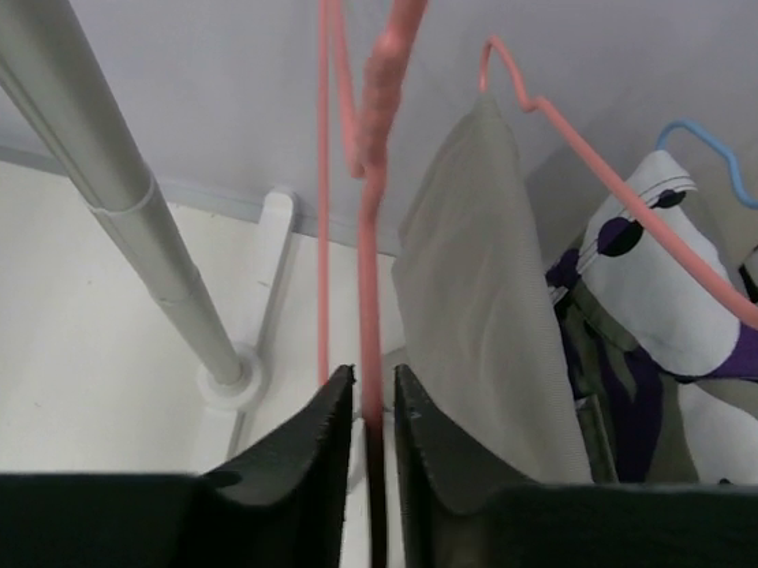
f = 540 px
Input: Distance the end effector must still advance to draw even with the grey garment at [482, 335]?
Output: 6.6 cm
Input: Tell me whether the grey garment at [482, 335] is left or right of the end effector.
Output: right
